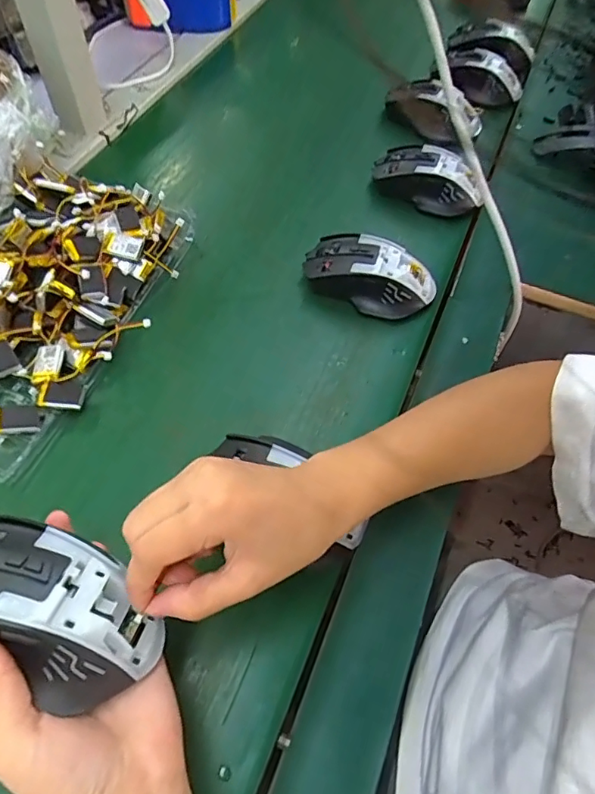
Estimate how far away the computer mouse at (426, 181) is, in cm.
51.4
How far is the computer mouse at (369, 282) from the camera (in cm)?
45.0
